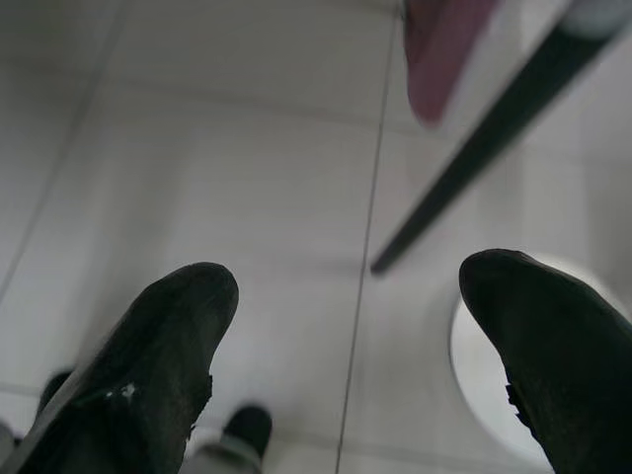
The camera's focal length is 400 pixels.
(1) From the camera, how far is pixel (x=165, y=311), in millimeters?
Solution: 71 mm.
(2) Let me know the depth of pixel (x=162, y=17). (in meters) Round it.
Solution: 0.93 m.
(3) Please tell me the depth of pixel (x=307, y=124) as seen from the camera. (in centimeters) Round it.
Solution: 87 cm.
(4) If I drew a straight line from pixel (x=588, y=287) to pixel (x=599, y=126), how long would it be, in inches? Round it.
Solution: 41 in.
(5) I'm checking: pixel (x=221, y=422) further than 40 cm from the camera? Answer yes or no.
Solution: Yes.
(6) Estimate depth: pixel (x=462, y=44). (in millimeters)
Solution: 208 mm.
